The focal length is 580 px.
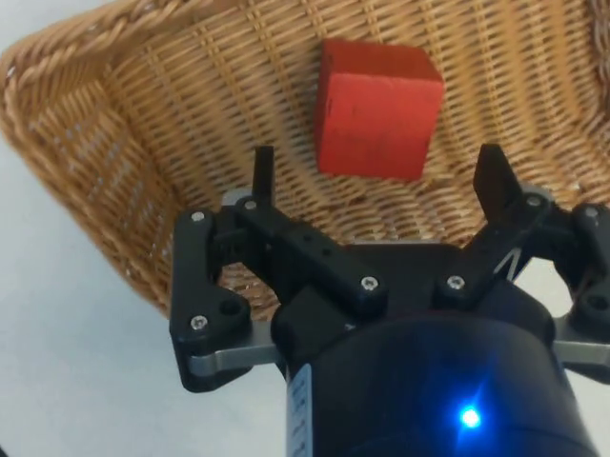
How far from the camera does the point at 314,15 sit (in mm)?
277

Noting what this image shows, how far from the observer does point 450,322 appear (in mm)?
120

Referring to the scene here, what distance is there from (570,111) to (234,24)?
0.183 m

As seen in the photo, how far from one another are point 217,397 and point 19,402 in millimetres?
157

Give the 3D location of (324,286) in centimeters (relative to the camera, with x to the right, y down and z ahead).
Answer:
(0.4, 1.2, 14.4)

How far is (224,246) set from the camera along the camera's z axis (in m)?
0.176

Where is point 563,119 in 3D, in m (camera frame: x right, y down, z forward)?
(0.139, -0.065, 0.317)

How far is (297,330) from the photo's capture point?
0.442 ft

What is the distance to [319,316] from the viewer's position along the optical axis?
5.42 inches

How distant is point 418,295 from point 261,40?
0.615 feet

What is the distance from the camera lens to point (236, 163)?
322 millimetres

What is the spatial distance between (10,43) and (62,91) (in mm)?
57

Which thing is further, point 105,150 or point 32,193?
point 32,193

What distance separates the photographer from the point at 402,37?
285mm

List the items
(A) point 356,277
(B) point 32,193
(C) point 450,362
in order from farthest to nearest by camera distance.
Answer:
(B) point 32,193, (A) point 356,277, (C) point 450,362

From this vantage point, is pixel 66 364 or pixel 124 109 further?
pixel 66 364

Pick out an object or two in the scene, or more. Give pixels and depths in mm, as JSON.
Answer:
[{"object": "basket", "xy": [86, 190], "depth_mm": 280}]

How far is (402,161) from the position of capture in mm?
247
